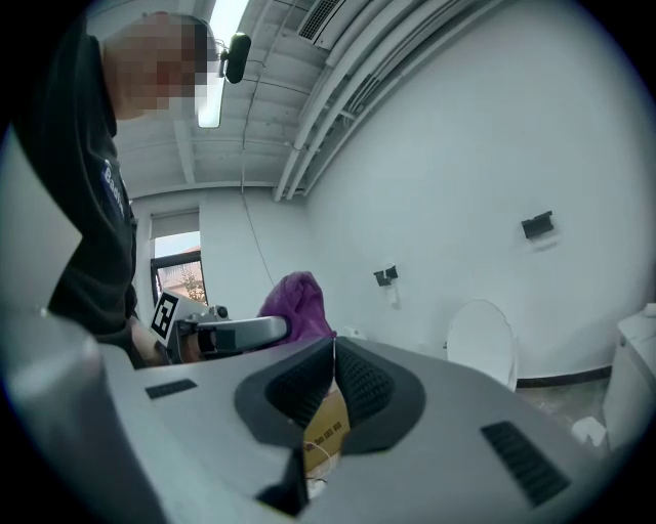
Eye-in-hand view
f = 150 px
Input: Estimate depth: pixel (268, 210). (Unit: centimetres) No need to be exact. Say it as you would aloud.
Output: two hundred three centimetres
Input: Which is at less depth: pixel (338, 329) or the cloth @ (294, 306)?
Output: the cloth @ (294, 306)
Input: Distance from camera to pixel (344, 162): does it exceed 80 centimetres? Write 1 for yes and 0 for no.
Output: 1
